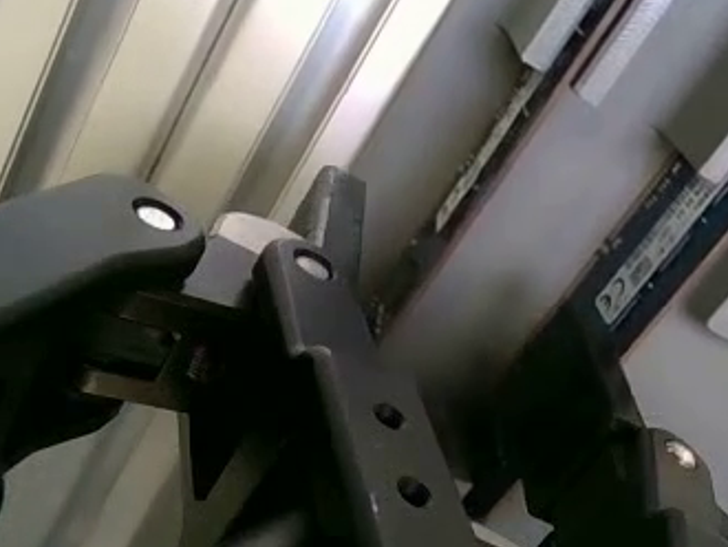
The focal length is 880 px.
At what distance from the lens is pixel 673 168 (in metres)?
0.163

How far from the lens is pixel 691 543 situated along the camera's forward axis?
9.5 cm

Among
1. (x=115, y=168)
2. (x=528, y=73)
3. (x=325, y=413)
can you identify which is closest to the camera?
(x=325, y=413)

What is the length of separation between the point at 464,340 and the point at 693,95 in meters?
0.066

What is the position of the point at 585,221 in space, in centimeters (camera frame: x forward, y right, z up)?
(17.0, 4.4, 1.0)

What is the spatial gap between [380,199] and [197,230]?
0.062 metres

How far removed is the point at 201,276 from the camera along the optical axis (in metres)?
0.118

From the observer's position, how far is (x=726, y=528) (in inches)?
4.44

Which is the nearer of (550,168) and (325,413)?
(325,413)

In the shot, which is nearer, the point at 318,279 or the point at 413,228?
the point at 318,279

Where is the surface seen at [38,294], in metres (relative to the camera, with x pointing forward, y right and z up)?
(0.086, -0.031, -0.002)

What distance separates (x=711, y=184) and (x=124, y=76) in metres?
0.108

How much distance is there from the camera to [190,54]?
163mm

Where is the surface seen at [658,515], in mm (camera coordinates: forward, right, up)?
(104, 36, -30)

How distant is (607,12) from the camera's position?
4.99 inches

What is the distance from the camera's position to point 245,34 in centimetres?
16.1

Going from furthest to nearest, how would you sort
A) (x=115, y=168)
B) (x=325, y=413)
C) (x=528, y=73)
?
(x=115, y=168), (x=528, y=73), (x=325, y=413)

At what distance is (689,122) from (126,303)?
103mm

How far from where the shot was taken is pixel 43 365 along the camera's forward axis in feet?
0.318

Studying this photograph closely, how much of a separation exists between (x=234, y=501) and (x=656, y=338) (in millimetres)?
112

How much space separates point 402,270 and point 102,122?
0.064 metres

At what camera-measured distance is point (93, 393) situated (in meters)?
0.106

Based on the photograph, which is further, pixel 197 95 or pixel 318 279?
pixel 197 95
